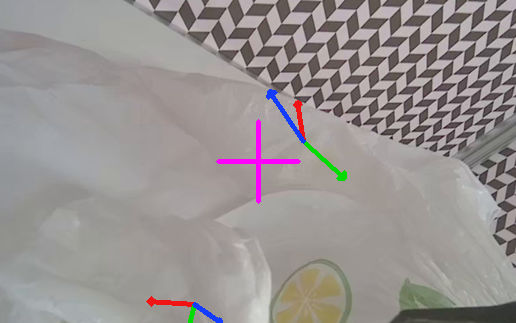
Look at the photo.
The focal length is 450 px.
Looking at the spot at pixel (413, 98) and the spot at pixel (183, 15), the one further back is the spot at pixel (413, 98).
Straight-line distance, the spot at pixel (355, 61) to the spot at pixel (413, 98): 14.7 centimetres.
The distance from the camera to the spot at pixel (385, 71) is 73.9 centimetres.
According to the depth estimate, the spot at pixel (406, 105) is 80.0 centimetres from the camera.
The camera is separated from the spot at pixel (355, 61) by 71.5 centimetres.
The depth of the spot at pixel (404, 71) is 74.6 centimetres.
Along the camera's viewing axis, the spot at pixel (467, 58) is 74.5 centimetres out.
